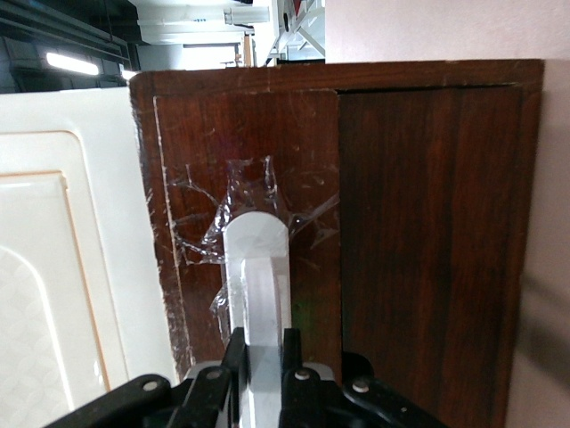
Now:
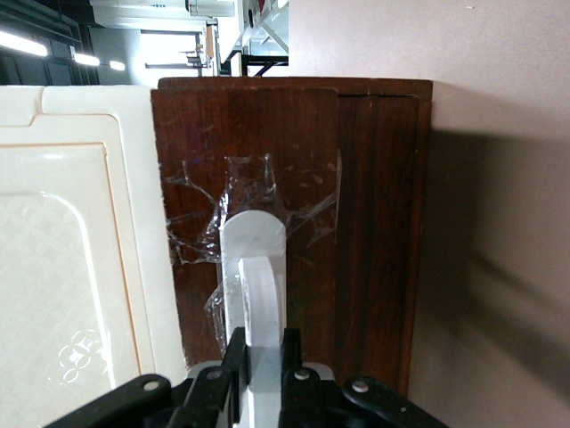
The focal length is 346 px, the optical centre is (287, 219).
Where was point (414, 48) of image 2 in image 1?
[510, 15]
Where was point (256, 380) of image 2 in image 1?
moved
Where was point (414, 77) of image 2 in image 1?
[511, 56]
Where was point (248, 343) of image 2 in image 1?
moved
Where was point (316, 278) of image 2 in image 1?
moved
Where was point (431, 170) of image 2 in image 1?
[541, 196]
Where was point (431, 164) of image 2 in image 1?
[541, 187]
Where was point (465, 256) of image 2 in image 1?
out of view
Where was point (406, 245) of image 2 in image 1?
[498, 304]
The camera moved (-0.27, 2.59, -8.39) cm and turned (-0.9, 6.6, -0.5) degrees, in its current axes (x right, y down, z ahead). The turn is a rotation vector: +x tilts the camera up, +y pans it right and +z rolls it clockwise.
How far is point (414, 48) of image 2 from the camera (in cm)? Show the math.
Same point in image 1: (510, 15)
Lens distortion: small
With the camera's turn undone = (510, 15) rotated by (0.9, -6.6, 0.5) degrees = (461, 23)
Shift in x = 461 - 414 = 47 px
Pixels from centre = 461 - 287 = 174 px
Depth = (focal length × move right - pixels from centre × move ahead) / shift = (346 × (-0.27) - 174 × (-8.39)) / 47 = (-93.42 - (-1459.86)) / 47 = 1366.44 / 47 = 29.1 cm
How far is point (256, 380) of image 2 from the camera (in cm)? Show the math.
Same point in image 1: it moved, so can't triangulate
Depth ≈ 14.2 cm
